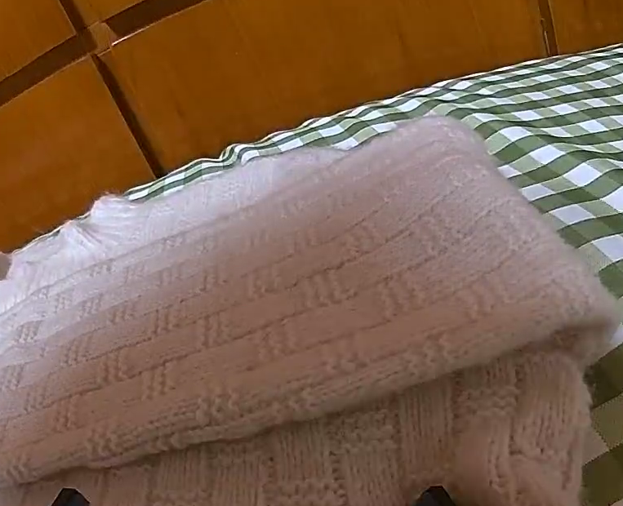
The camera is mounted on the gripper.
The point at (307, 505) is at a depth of 111 mm.
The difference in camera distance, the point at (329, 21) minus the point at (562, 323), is 282 mm.
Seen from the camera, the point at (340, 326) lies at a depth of 138 mm.
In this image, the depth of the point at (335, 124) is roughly 343 mm.
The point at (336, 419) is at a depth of 128 mm.
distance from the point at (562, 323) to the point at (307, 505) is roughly 79 mm
